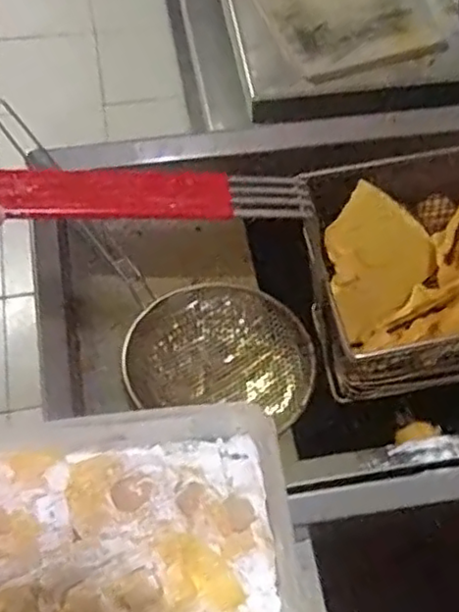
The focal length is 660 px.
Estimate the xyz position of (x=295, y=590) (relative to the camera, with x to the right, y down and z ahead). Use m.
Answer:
(0.059, 0.256, 0.569)

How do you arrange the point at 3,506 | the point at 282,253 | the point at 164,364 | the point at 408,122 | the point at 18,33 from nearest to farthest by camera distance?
the point at 3,506 → the point at 164,364 → the point at 408,122 → the point at 282,253 → the point at 18,33

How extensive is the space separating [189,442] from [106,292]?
0.745 ft

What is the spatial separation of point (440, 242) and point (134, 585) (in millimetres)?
370

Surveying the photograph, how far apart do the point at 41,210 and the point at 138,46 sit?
1.907m

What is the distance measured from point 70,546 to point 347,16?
0.701 m

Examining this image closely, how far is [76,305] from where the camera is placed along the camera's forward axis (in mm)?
683

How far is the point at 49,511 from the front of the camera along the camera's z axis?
50.5 centimetres

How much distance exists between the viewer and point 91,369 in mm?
664

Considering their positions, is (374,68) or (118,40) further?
(118,40)

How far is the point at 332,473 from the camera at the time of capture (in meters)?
0.545

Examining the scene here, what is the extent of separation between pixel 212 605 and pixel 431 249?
346 mm

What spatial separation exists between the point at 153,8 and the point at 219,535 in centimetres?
191.5

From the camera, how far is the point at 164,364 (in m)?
0.676

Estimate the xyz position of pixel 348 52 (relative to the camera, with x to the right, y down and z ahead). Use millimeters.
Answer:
(143, -301, 815)

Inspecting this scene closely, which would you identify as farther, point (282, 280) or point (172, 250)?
point (282, 280)

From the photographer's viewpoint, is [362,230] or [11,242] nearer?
[362,230]

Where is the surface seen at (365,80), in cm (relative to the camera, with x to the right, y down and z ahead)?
(16.7, -27.3, 83.0)

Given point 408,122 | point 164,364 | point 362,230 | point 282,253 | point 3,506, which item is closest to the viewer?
point 3,506

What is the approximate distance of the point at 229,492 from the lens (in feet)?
1.669

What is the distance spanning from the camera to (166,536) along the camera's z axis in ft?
1.610

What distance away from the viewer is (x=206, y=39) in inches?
64.12

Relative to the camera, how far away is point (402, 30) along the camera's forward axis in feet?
2.727
